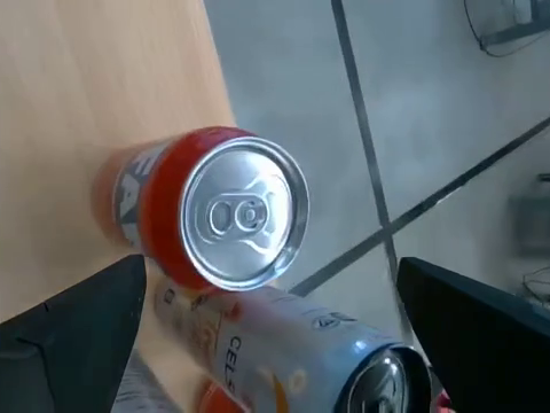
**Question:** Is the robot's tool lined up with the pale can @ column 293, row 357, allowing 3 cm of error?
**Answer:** no

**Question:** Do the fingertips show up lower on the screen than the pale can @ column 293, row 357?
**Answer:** no

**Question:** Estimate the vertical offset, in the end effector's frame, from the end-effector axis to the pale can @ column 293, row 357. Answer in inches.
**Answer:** down: 1.6 in

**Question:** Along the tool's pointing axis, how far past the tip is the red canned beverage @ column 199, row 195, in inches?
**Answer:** roughly 0.7 in

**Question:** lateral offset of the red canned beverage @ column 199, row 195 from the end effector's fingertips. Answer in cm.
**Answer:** left: 2.5 cm

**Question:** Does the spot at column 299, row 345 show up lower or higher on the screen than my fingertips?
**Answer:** lower

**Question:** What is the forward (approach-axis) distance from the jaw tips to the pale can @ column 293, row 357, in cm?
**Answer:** roughly 1.0 cm

